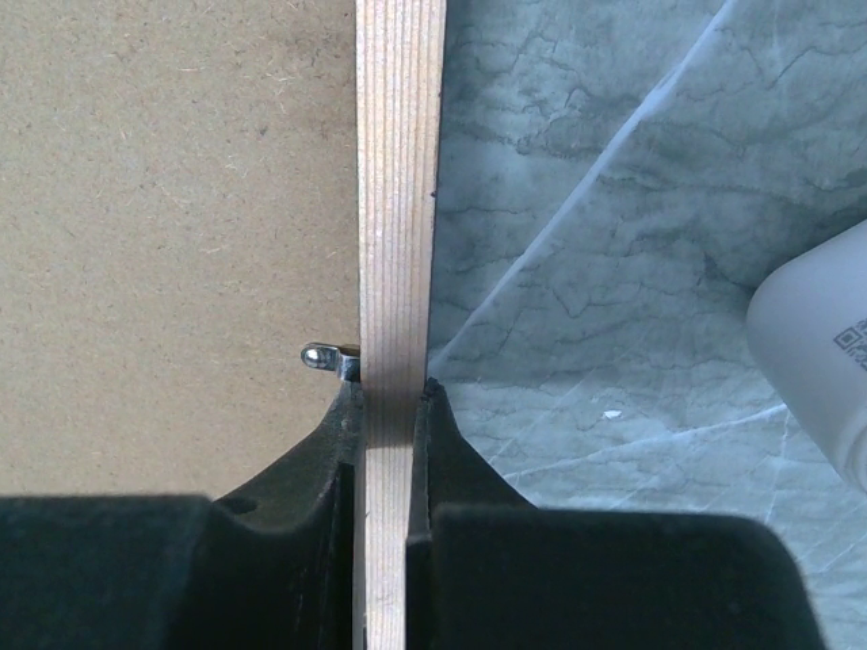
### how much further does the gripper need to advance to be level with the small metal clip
0.7 centimeters

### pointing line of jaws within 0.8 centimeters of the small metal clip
no

